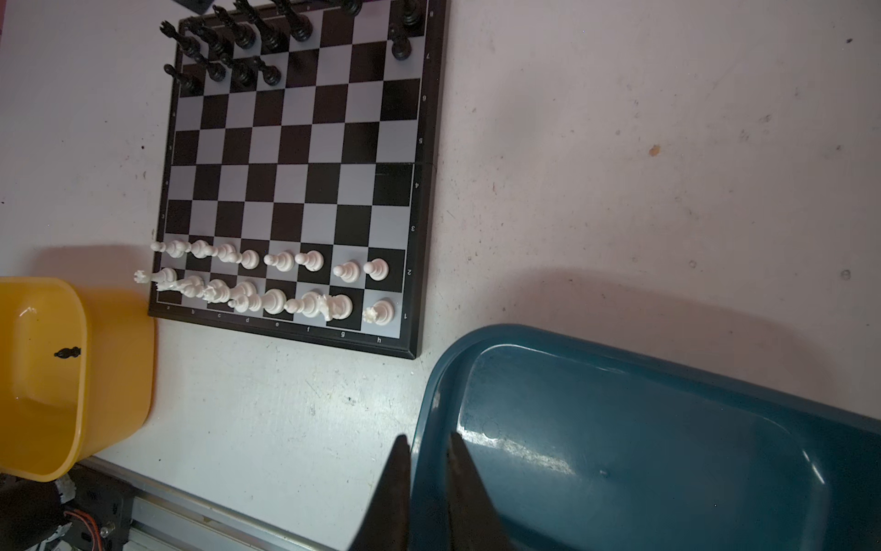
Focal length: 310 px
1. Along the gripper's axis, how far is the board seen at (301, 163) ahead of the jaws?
In the pointing direction, the distance still to close between the jaws and the board is 0.221 m.
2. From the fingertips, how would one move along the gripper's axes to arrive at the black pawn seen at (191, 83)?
The TCP reaches the black pawn seen at (191, 83) after a tool-frame translation of 0.224 m left, 0.108 m up and 0.289 m forward.
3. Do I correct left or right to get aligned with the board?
The lateral correction needed for the board is to the left.
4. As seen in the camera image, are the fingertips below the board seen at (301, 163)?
Yes.
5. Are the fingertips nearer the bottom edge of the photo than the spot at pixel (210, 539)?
No.
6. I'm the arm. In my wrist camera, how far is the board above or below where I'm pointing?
The up/down move of the end effector in its own frame that lines it up with the board is 0.047 m up.
